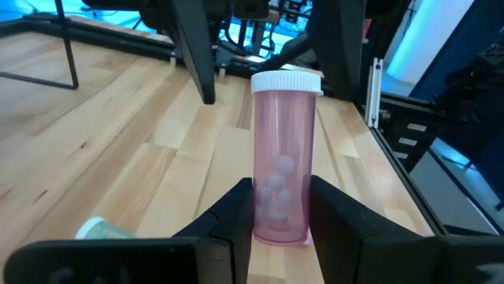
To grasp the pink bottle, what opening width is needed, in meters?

0.021 m

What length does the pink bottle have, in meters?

0.060 m

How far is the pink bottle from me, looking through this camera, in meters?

0.088 m

